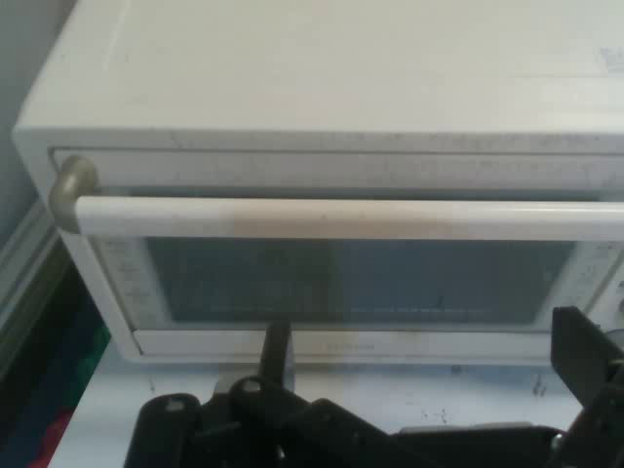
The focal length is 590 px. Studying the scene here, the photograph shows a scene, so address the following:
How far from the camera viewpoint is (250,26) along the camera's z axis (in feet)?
1.392

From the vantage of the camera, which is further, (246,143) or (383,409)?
(383,409)

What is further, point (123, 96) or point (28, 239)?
point (28, 239)

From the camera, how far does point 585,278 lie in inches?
17.97

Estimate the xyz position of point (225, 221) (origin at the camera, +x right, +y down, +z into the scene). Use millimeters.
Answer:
(-50, -7, 337)

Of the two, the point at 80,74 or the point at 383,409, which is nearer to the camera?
the point at 80,74

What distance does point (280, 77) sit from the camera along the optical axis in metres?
0.387

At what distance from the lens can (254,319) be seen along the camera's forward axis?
0.510m

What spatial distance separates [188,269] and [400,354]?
0.699 ft

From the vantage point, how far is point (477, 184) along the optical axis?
382 millimetres

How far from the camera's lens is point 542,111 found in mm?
365

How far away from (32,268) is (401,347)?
416 millimetres

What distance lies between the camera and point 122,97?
14.59 inches

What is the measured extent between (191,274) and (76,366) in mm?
379

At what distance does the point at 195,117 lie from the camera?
0.360 metres

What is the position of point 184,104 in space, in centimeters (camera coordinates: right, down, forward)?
(-7.9, -8.0, 36.8)

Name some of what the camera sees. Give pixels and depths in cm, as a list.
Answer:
- long white handle [342,219]: 33.7 cm
- oven [331,78]: 38.7 cm

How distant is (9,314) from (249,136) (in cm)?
40.7
